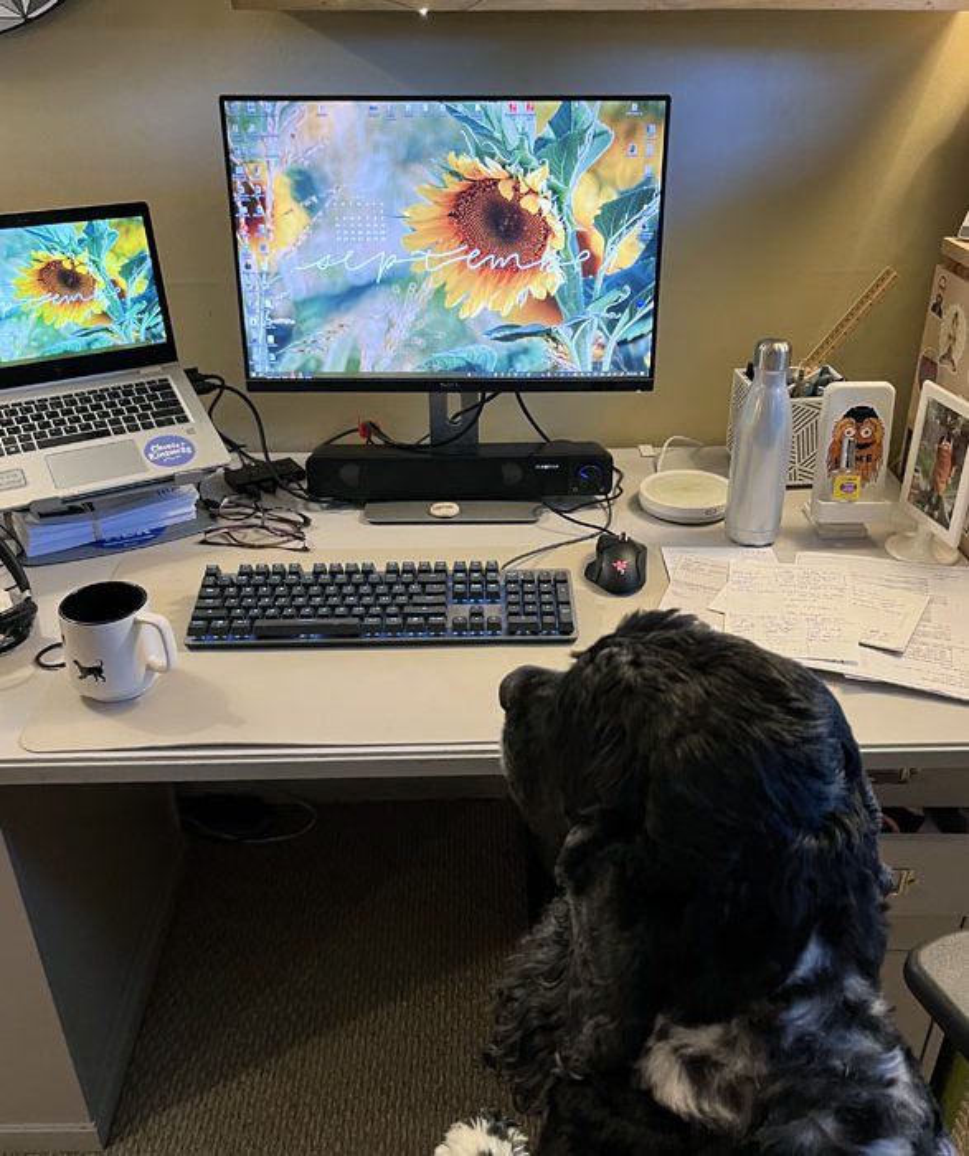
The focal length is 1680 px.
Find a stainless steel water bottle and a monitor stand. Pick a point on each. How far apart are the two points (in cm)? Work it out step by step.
Stainless steel water bottle: pixel (761, 450), depth ≈ 200.8 cm
Monitor stand: pixel (446, 506), depth ≈ 214.9 cm
Difference across the image ≈ 38.5 cm
Depth difference = 214.9 − 200.8 = 14.1 cm
Straight-line distance = √(difference across the image² + depth difference²) = √(38.5² + 14.1²) = 41.0 cm
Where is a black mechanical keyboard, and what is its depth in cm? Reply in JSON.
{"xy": [380, 605], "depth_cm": 189.5}
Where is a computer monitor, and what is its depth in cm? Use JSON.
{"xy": [446, 245], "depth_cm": 204.0}
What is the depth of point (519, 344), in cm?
209.1
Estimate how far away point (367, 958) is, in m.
2.340
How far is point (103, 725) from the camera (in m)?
1.754
